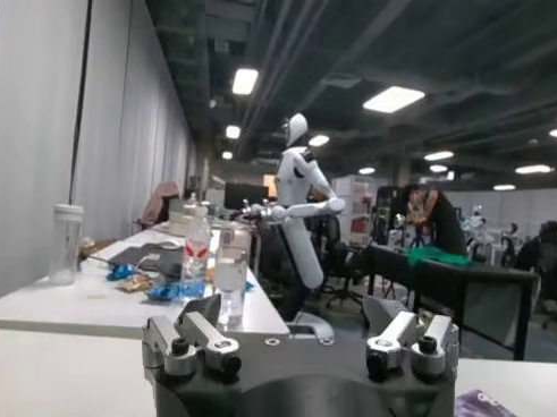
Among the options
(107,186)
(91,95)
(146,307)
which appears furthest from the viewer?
(107,186)

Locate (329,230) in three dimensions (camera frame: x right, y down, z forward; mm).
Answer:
(546, 238, 4037)

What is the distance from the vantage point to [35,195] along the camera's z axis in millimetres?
2333

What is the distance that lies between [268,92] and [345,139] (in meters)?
2.269

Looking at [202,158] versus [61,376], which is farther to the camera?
[202,158]

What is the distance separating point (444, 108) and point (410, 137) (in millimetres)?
868

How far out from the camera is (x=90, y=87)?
3069 mm

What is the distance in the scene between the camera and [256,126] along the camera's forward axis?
838.7cm

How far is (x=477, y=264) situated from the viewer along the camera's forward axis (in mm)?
2561

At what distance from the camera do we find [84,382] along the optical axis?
461 millimetres

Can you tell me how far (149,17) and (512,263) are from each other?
5784 mm

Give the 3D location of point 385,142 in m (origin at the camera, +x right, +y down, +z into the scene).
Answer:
(2.394, -1.489, 8.493)

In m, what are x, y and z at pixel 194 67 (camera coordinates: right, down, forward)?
(-1.548, -2.595, 6.875)

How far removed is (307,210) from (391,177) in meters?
6.643

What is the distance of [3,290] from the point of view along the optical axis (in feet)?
6.765

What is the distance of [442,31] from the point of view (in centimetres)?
525.8

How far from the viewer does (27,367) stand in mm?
479

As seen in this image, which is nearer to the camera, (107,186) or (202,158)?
(107,186)

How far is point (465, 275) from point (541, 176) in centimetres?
653.5

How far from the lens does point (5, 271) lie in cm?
205.8

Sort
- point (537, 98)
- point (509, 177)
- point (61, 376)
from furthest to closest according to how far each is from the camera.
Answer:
1. point (509, 177)
2. point (537, 98)
3. point (61, 376)

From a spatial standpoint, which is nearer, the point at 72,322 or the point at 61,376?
the point at 61,376

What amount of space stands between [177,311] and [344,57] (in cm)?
618.4
